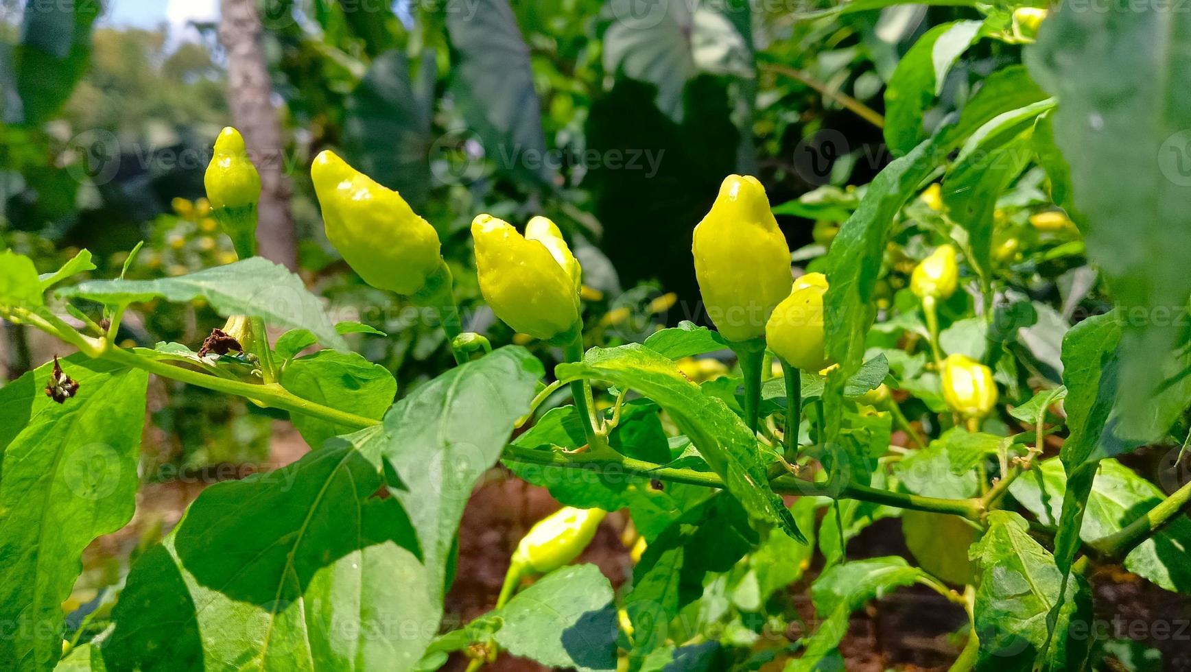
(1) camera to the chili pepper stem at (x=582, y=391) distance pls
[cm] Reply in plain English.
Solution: The picture puts the chili pepper stem at (x=582, y=391) at a depth of 17.3 centimetres.
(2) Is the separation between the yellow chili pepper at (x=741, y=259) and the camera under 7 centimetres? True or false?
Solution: false
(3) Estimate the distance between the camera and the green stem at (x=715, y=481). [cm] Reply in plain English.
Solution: The camera sees the green stem at (x=715, y=481) at a depth of 17.5 centimetres.
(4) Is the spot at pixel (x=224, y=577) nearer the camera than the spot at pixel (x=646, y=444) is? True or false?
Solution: true
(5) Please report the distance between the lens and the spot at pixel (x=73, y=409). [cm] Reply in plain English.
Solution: The camera sees the spot at pixel (x=73, y=409) at a depth of 17.5 centimetres.
